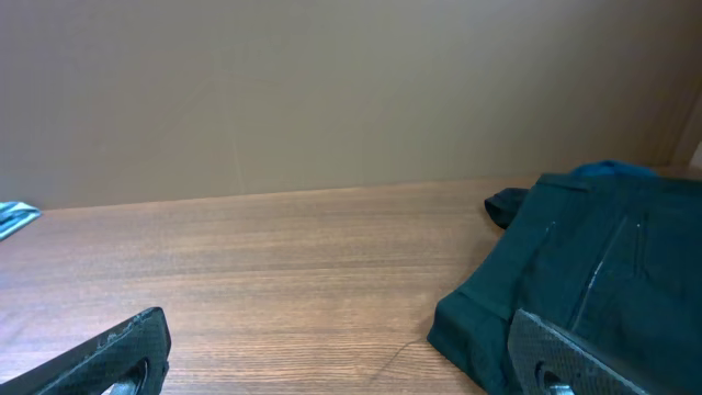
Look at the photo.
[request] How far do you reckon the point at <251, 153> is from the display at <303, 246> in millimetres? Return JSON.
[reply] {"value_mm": null}
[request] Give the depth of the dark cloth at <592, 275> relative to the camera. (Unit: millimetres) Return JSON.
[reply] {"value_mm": 272}
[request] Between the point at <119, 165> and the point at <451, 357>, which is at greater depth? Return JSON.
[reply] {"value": "point at <119, 165>"}
